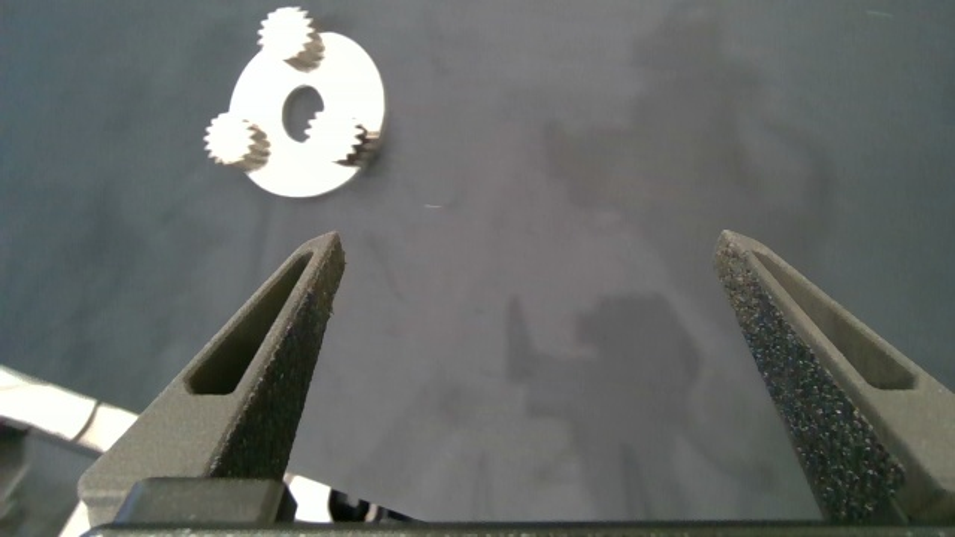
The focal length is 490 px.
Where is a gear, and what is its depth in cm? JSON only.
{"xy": [236, 142], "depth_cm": 39.6}
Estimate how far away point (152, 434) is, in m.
0.071
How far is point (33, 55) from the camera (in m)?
0.485
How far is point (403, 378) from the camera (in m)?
0.379
